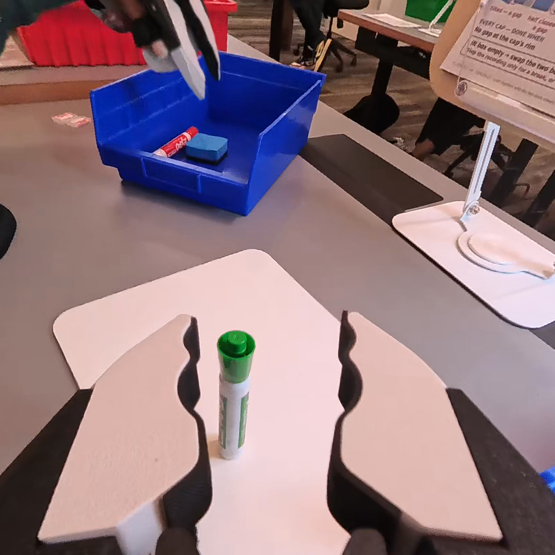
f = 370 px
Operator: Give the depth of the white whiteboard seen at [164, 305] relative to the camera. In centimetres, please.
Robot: 35.0 centimetres
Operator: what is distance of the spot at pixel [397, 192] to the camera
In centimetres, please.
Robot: 59.2 centimetres
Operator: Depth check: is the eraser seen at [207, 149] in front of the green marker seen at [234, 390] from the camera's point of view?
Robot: no
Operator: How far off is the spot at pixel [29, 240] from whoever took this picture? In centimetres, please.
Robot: 40.7 centimetres
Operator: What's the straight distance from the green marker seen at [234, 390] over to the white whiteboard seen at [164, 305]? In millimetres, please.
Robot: 188 millimetres
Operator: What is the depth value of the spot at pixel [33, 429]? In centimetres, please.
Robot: 24.2 centimetres
